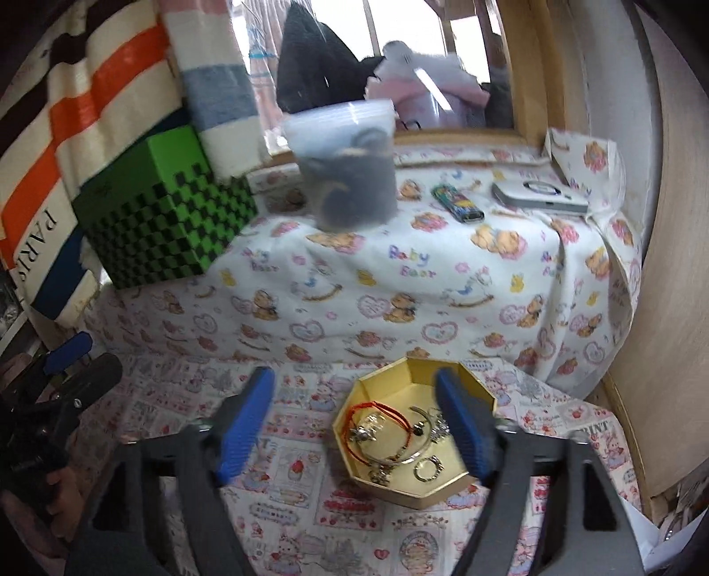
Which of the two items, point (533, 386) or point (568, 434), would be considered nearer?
point (568, 434)

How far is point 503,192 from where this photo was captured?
0.703 feet

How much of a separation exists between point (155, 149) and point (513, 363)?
0.403m

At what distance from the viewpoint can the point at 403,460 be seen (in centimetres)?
18.5

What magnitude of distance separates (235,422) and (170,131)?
8.88 inches

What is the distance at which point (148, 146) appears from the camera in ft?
0.451

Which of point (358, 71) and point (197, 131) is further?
point (358, 71)

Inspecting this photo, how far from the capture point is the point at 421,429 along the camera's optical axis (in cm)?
20.4

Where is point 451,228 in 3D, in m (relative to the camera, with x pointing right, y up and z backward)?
(0.076, 0.055, -0.198)

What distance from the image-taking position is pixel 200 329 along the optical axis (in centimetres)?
29.8

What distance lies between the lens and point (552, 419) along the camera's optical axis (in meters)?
0.197

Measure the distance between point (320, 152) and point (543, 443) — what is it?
21.1cm

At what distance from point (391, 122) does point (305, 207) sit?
0.488ft

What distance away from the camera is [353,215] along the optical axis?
0.212 metres

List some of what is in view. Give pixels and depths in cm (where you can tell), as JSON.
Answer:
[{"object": "plain pale wall", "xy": [655, 247]}, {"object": "table", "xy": [283, 522], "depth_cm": 15.8}, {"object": "bear-patterned sheet", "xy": [443, 275], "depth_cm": 20.6}, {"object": "wood-framed window", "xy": [527, 71]}]

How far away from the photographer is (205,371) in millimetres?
309

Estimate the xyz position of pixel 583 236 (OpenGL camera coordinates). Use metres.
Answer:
(0.195, 0.053, -0.166)
